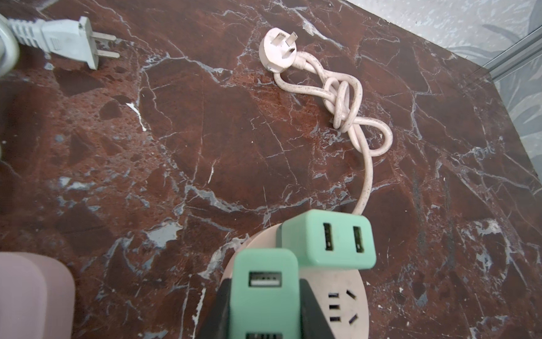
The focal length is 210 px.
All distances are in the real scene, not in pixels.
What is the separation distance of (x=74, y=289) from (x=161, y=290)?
1.76 inches

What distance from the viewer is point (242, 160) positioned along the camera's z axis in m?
0.185

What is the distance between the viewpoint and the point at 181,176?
6.41 inches

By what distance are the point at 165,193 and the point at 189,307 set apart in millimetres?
74

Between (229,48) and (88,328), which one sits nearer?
(88,328)

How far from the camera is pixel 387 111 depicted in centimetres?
28.3

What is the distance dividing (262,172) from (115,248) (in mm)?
116

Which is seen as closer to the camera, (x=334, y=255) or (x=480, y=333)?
(x=334, y=255)

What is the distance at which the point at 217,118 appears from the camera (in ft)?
0.629

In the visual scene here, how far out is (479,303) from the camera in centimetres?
21.8

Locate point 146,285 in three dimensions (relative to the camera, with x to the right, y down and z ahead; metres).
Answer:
(-0.079, 0.069, 0.131)

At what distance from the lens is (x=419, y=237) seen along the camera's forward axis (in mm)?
222

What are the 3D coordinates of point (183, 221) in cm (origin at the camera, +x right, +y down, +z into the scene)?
(-6.3, 3.6, 15.2)

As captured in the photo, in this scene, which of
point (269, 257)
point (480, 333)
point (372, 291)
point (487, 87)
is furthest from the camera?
point (487, 87)

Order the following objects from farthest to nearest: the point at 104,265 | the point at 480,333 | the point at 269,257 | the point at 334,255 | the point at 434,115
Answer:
the point at 434,115 → the point at 480,333 → the point at 104,265 → the point at 334,255 → the point at 269,257

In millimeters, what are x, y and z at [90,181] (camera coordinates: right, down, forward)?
(-123, 8, 141)

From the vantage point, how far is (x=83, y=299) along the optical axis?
0.118m

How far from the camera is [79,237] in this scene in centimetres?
12.8

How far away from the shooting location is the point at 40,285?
0.306 ft

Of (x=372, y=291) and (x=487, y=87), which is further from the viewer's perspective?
(x=487, y=87)

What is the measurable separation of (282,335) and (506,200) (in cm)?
40.8

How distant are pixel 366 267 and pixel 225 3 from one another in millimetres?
290

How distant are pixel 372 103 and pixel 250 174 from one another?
0.651 ft
